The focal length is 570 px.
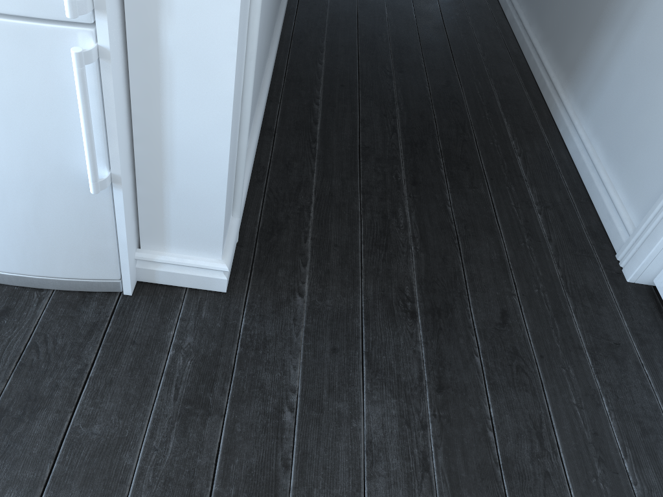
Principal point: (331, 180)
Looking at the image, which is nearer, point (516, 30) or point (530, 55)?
point (530, 55)

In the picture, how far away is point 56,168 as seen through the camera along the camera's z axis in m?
1.28

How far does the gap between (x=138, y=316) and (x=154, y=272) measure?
126mm

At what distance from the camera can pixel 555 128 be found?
2.67 metres

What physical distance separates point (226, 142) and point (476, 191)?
3.95ft

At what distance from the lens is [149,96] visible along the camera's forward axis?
125cm

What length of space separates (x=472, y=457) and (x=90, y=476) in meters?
0.89

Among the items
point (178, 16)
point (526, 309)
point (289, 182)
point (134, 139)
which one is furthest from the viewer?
point (289, 182)

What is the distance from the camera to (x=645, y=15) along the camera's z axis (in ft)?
7.08

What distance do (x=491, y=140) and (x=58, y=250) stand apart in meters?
1.78

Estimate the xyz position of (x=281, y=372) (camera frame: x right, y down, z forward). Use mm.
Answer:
(-130, 505, 1499)

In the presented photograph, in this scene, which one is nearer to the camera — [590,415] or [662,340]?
[590,415]

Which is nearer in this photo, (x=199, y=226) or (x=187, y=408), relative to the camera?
(x=187, y=408)

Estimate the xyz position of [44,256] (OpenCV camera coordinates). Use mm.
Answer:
(-737, 195, 1464)

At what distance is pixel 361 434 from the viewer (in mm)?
1411

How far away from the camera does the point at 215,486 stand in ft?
4.15

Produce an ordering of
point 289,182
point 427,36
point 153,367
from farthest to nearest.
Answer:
point 427,36 > point 289,182 > point 153,367

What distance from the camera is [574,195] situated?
230 cm

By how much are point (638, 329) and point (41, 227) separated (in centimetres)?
178

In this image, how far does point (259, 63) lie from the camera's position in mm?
1930

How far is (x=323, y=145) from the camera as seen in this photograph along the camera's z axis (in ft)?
7.42

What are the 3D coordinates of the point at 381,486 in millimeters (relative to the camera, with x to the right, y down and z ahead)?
(115, 712, 1324)

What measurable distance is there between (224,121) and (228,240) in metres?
0.48
